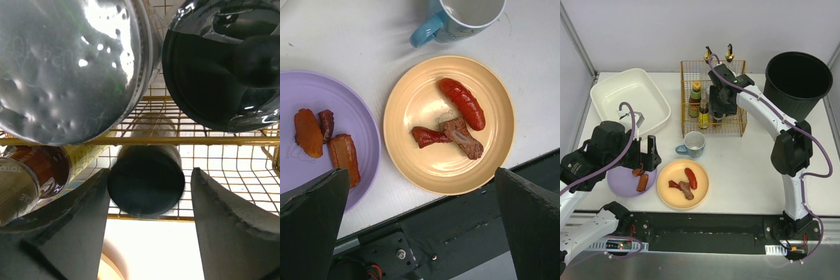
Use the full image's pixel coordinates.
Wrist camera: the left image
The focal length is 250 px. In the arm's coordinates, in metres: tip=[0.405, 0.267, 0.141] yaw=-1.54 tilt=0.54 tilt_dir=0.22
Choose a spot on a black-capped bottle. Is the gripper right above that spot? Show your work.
Black-capped bottle: pixel (146, 178)
Spot straight below the gripper: (150, 172)
Error right in the picture ≈ 0.001 m
Error up in the picture ≈ 0.011 m (as if seen from straight overhead; perspective puts the point's pixel below the landing spot)
Picture right, in the arm's axes = (cos(yaw), sin(yaw)) = (cos(-1.54), sin(-1.54)) = (0.031, -1.000)
Picture up, in the arm's axes = (-sin(yaw), cos(yaw)) = (1.000, 0.031)
Move = error right × picture right + error up × picture up = 0.001 × (0.031, -1.000) + 0.011 × (1.000, 0.031) = (0.011, -0.001) m
New position = tip + move = (0.405, 0.267) + (0.011, -0.001) = (0.416, 0.266) m
Distance to move = √(0.011² + (-0.001)²) = 0.011 m
Lined up (within 0.02 m)? 0.011 < 0.02, so yes
